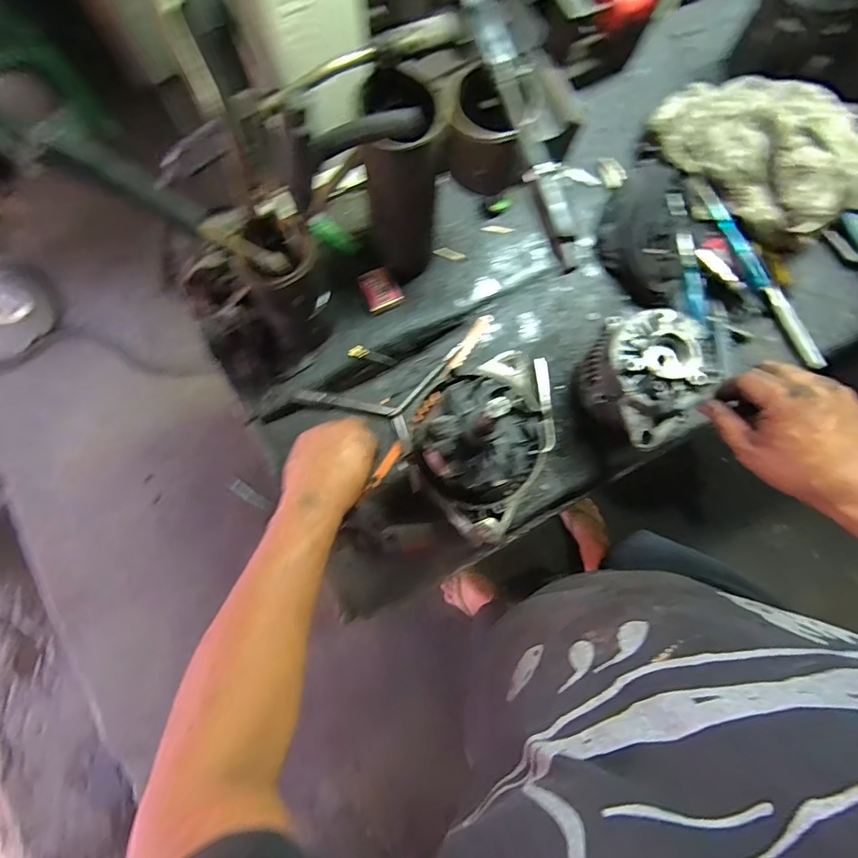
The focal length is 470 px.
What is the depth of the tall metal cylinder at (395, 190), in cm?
53.9
